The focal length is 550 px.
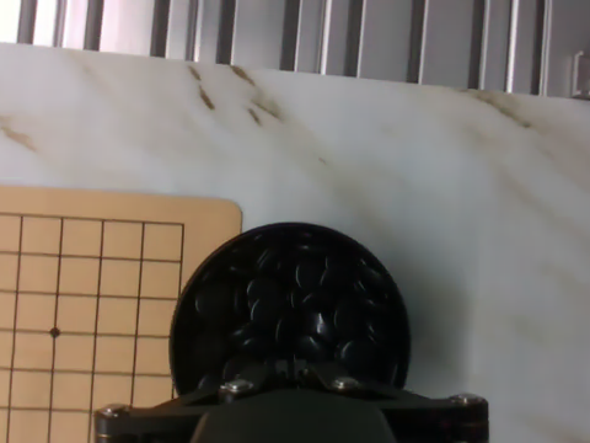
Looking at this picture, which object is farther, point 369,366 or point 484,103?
point 484,103

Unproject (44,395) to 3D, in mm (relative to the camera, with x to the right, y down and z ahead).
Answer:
(-145, 101, 327)

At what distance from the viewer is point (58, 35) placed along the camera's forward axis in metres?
0.33

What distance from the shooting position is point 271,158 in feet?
1.11

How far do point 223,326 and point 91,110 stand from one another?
5.98 inches

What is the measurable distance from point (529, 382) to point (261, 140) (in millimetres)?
222

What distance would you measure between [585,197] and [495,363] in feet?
0.39

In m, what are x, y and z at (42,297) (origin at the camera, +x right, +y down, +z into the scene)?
(-0.147, 0.044, 0.328)

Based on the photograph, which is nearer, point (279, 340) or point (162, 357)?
point (279, 340)

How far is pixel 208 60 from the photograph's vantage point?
13.33 inches

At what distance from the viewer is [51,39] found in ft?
1.09

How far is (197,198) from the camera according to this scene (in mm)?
334

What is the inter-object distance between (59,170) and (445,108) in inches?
9.30

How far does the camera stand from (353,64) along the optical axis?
343mm

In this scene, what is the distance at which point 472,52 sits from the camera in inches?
13.69

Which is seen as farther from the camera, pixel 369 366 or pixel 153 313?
pixel 153 313

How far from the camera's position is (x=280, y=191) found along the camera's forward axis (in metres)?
0.34

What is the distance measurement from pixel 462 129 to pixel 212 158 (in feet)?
0.51

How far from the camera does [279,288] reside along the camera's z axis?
0.30 meters

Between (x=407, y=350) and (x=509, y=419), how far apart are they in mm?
102

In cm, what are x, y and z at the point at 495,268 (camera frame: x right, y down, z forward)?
(12.5, 2.9, 34.4)
